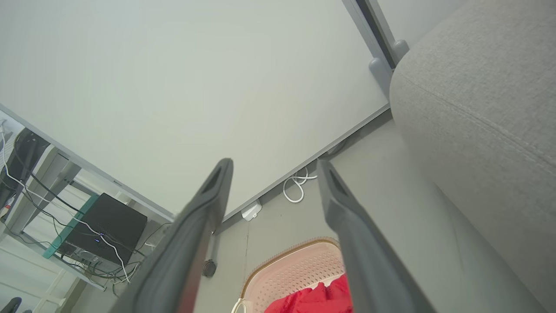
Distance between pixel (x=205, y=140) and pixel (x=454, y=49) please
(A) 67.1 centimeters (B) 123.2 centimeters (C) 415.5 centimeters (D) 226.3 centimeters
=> (A)
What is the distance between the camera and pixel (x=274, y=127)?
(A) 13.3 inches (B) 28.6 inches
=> (B)
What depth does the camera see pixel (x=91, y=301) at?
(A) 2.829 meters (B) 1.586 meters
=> (B)
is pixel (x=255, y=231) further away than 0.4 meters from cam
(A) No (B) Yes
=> (B)
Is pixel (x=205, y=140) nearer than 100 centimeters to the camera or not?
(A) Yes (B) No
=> (A)
